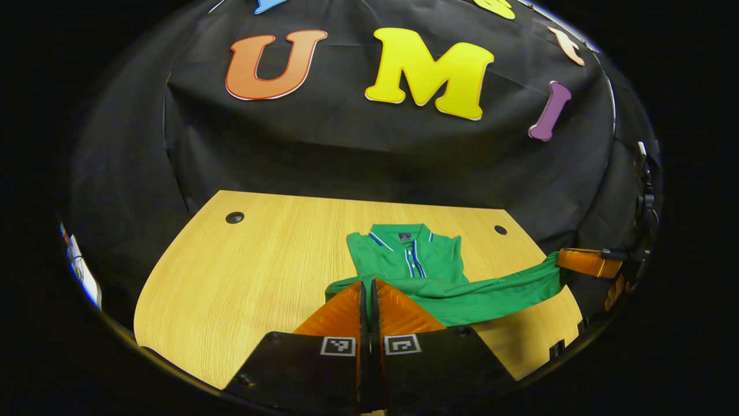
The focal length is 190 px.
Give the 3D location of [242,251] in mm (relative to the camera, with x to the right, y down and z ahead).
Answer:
(-281, 101, 334)

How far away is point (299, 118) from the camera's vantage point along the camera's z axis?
428 millimetres

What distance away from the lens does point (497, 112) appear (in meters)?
0.40

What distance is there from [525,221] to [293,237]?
845 millimetres

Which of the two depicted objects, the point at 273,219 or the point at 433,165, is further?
the point at 433,165

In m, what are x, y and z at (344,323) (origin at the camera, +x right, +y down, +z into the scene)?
(-0.013, 0.070, 0.084)

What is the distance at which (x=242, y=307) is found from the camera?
0.734ft

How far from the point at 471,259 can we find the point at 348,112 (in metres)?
0.54

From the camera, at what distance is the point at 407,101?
1.371ft

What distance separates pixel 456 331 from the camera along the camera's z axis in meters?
0.06

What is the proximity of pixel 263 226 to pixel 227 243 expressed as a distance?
112 millimetres

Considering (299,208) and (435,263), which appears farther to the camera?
(299,208)

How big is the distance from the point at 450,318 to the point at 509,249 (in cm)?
37.8

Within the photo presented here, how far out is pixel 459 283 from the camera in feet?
1.04

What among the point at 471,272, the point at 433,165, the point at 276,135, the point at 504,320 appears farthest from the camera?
the point at 433,165

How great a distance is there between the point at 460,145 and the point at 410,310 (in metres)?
0.55

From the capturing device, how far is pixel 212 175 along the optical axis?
0.47 m

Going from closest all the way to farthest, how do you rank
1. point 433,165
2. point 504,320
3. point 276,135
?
1. point 504,320
2. point 276,135
3. point 433,165

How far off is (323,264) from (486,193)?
60.6 centimetres

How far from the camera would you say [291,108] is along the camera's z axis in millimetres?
407

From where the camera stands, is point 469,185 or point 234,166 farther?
point 469,185

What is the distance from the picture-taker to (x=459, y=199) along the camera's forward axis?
2.002ft

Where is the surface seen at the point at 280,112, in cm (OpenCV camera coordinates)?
(-24.9, -31.2, 40.7)
